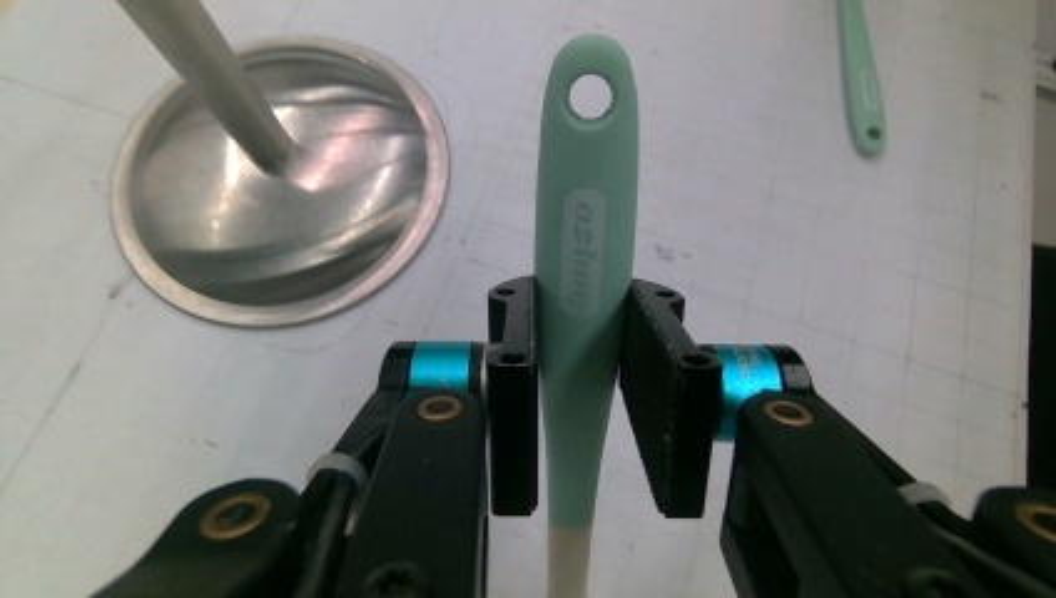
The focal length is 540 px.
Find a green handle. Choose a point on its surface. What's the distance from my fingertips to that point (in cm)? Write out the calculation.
Where the fingertips would meet: at (574, 334), depth ≈ 11.4 cm
Green handle: at (589, 145), depth ≈ 8.3 cm
Ahead = object depth - fingertip depth = 8.3 - 11.4 = -3.1 cm
Right of the fingertips ≈ 0.0 cm
Down from the fingertips ≈ -3.1 cm
Total distance = √(ahead² + right² + down²) = √((-3.1)² + 0.0² + (-3.1)²) = 4.4 cm
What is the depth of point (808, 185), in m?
0.253
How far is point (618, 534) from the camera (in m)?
0.202
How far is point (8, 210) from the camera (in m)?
0.233
